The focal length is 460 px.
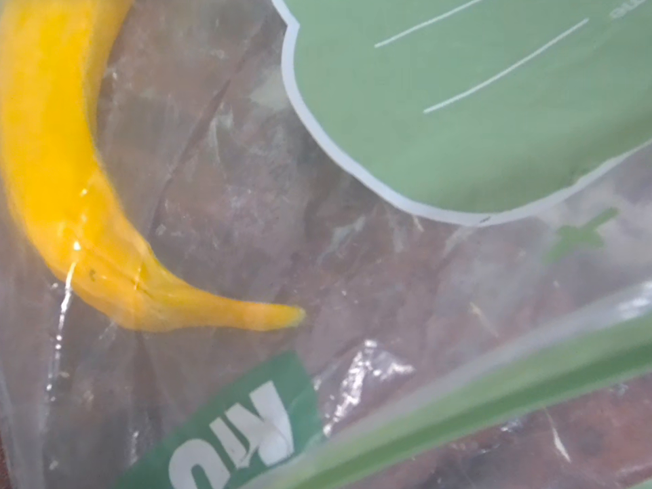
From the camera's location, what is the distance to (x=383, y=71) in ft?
0.51

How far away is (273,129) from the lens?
0.15 m

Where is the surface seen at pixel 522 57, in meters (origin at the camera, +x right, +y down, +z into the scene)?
(0.052, -0.049, 0.157)

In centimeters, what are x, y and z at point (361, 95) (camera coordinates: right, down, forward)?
(0.9, -4.1, 15.1)

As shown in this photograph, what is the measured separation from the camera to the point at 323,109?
0.488 feet

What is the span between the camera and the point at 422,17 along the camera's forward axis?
16.1cm

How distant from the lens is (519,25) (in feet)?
0.53

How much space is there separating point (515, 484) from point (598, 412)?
35mm

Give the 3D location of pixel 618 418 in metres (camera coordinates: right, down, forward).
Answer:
(0.086, 0.052, 0.166)

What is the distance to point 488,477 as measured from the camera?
5.86 inches

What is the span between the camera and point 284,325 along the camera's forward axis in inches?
5.38

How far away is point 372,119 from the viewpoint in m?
0.15

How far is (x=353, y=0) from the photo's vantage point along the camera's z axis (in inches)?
6.27
